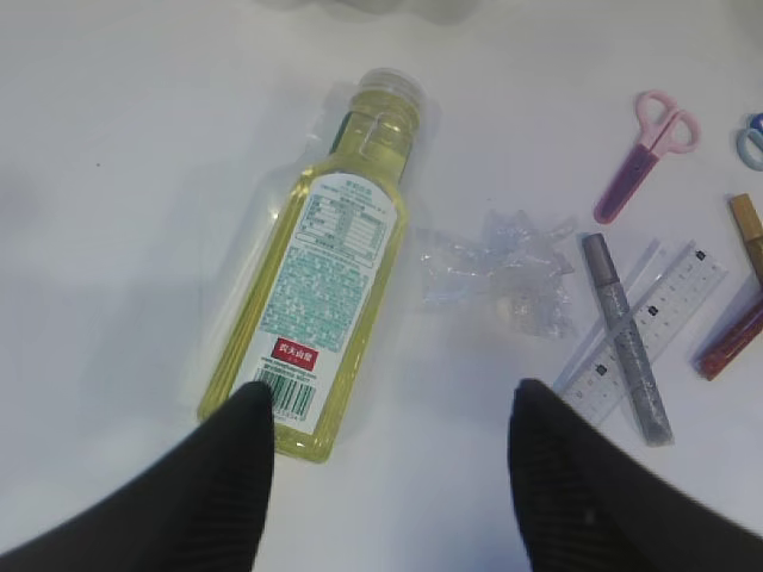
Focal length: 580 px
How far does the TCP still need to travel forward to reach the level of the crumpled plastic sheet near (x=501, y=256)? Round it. 9 in along the approach axis.
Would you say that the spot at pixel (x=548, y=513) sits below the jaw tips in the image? Yes.
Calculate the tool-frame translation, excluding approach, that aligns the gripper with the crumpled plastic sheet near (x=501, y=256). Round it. Move 3 in right and 2 in down.
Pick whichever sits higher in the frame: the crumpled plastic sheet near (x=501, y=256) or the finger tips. In the frame, the crumpled plastic sheet near (x=501, y=256) appears higher than the finger tips.
